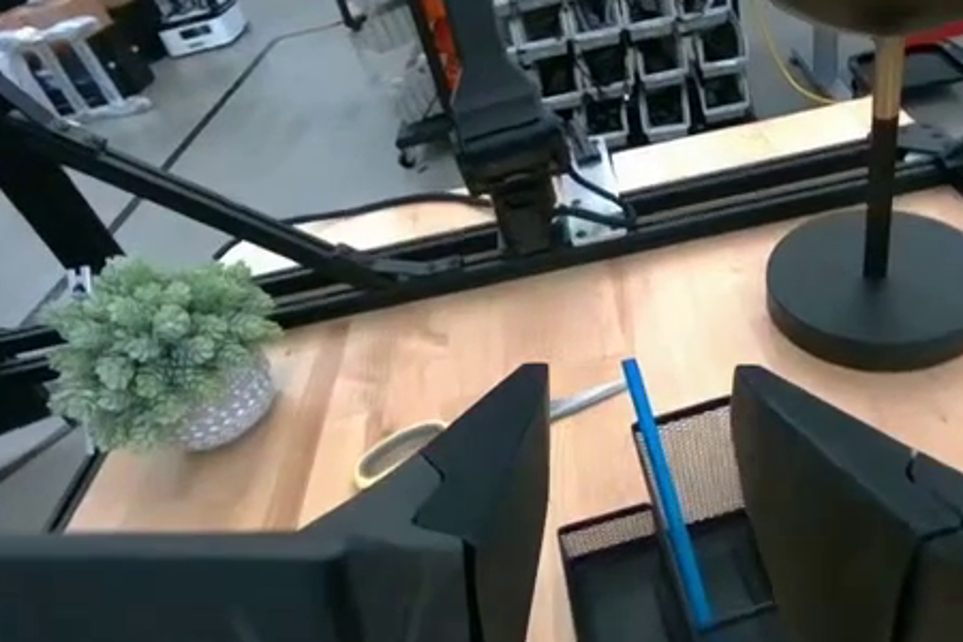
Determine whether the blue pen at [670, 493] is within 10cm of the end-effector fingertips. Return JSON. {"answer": false}
